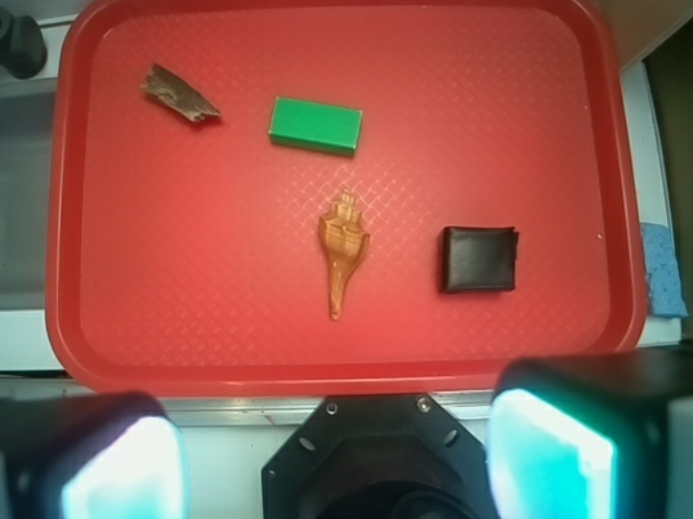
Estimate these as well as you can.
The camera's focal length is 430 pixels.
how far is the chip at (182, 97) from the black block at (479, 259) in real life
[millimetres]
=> 231 mm
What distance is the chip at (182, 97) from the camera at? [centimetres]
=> 29.2 cm
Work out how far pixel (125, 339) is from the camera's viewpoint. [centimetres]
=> 28.5 cm
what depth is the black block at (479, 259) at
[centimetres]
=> 27.4 cm
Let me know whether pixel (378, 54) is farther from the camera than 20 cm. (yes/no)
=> yes
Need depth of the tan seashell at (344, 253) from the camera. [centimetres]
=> 27.5 cm
